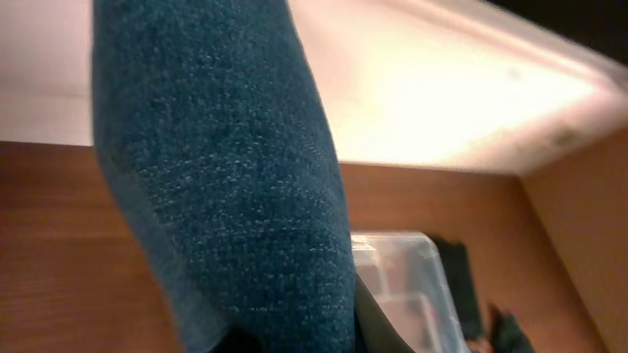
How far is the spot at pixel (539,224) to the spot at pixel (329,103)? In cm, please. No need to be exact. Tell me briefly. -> They're about 83 centimetres apart.
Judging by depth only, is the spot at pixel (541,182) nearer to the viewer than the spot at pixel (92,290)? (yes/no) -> No.
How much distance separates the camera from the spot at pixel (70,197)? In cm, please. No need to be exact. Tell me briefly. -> Depth: 46 centimetres.
